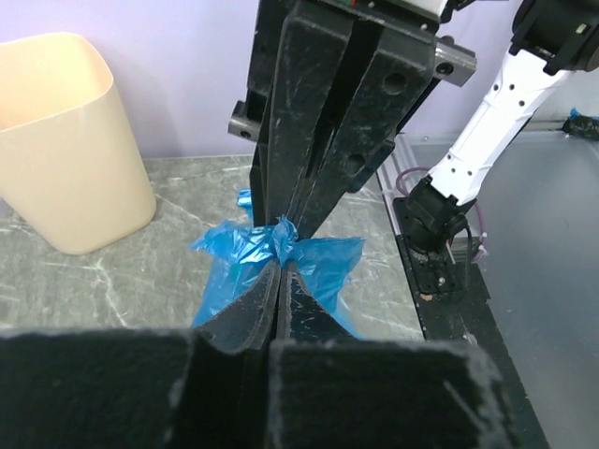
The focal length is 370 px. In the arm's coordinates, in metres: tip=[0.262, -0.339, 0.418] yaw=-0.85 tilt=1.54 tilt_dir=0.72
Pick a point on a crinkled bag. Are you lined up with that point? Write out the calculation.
Crinkled bag: at (241, 248)
Spot straight below the gripper: (295, 432)
Gap right in the image: about -0.019 m
Gap up in the image: about 0.014 m
Image right, in the arm's axes = (cos(yaw), sin(yaw)) = (cos(-0.85), sin(-0.85)) = (0.660, -0.751)
Image up, in the arm's axes = (-sin(yaw), cos(yaw)) = (0.751, 0.660)
Move = gap right * image right + gap up * image up = -0.019 * (0.660, -0.751) + 0.014 * (0.751, 0.660) = (-0.002, 0.024) m
Target = tip + move = (0.262, -0.339) + (-0.002, 0.024) = (0.260, -0.315) m
Distance to move = sqrt((-0.002)^2 + 0.024^2) = 0.024 m
Lined up (within 0.02 m)? 0.024 >= 0.02, so no
